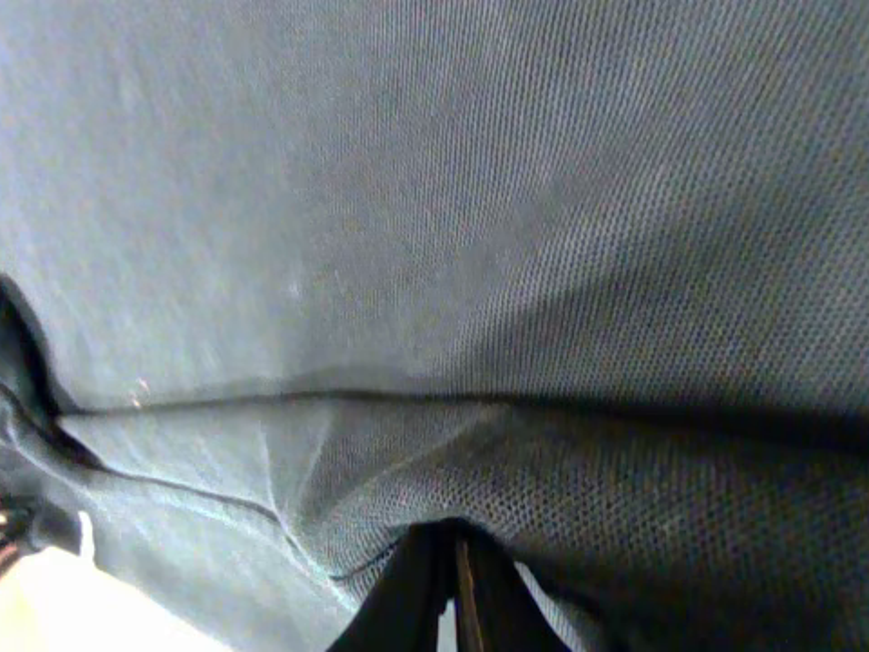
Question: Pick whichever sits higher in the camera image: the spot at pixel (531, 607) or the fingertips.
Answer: The fingertips.

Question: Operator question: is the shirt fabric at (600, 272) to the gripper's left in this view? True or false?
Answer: False.

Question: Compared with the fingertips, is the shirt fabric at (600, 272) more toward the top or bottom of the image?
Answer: Top.

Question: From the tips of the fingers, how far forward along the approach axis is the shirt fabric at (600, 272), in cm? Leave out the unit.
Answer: 0.6

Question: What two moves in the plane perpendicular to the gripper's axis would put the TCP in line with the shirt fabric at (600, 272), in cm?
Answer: 2.1 right, then 4.4 up

